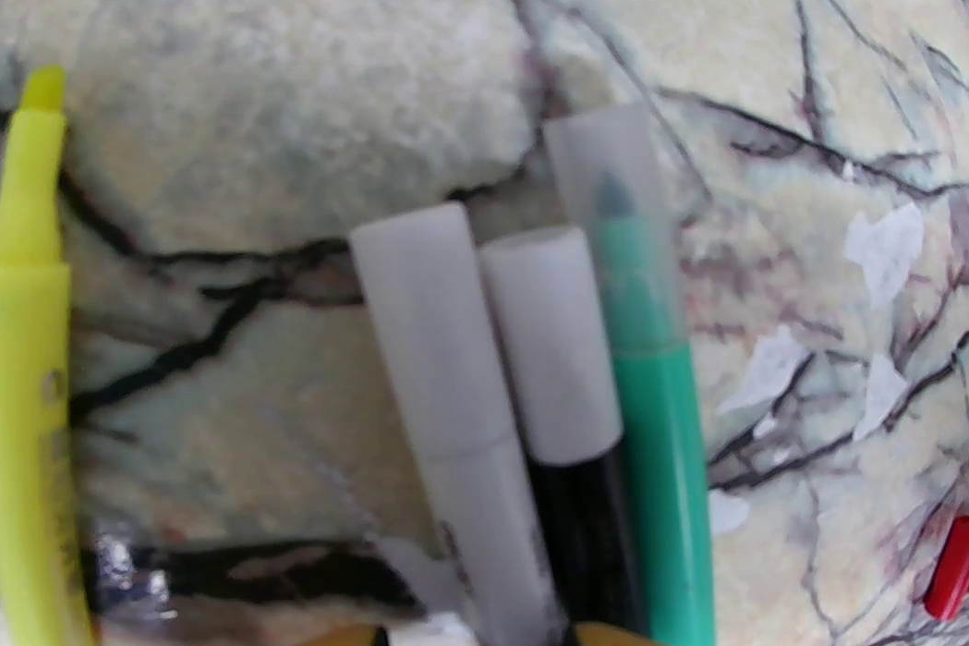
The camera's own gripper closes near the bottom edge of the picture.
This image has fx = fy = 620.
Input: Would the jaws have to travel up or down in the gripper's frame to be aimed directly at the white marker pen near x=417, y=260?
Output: up
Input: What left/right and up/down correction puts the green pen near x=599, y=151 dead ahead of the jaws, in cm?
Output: 2.3 cm to the right and 6.9 cm up
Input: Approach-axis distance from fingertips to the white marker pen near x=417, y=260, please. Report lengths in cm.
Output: 0.8 cm
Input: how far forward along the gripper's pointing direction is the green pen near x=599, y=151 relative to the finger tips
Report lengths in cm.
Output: 2.4 cm
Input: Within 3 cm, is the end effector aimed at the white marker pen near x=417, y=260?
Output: no
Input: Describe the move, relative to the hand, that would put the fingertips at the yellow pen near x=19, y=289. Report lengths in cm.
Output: 5.3 cm to the left, 6.1 cm up and 0.2 cm back
